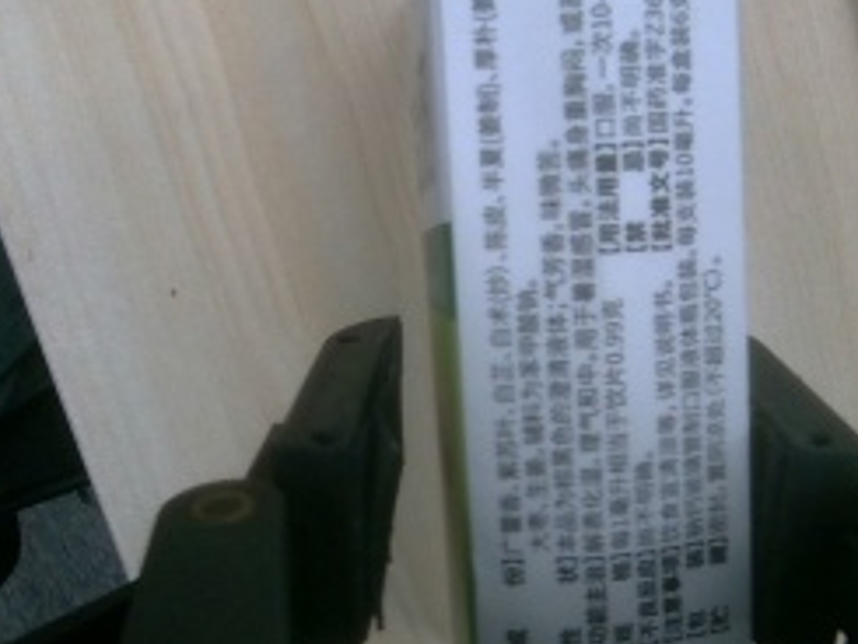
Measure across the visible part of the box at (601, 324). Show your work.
Real size: about 2.8 cm
Opposite edges: (455, 329), (746, 320)
Size in the image = sqrt((746 - 455)^2 + (329 - 320)^2) = 291 px
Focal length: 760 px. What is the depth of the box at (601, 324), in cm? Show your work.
Depth = focal length * real size / size in the image = 760 * 2.8 / 291 = 7.3 cm
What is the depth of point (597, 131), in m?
0.069
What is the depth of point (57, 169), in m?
0.155
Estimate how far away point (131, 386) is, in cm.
16.2
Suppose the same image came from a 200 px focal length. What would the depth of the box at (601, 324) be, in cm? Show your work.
Depth = focal length * real size / size in the image = 200 * 2.8 / 291 = 1.9 cm
